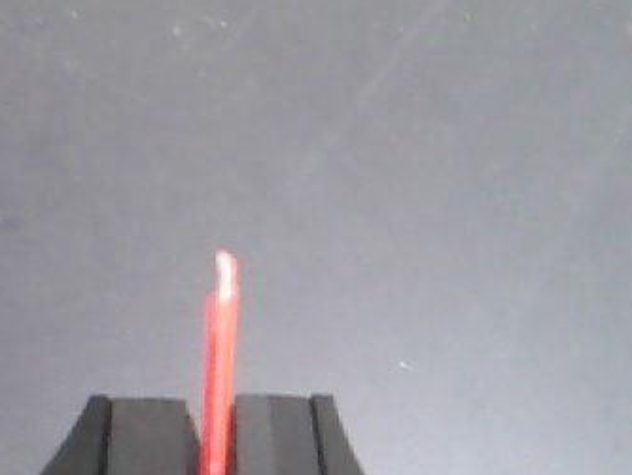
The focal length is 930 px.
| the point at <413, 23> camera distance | 26 centimetres |
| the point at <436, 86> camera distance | 25 centimetres |
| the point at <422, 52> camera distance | 26 centimetres |
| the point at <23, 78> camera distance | 22 centimetres |
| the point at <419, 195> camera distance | 24 centimetres |
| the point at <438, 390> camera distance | 23 centimetres |
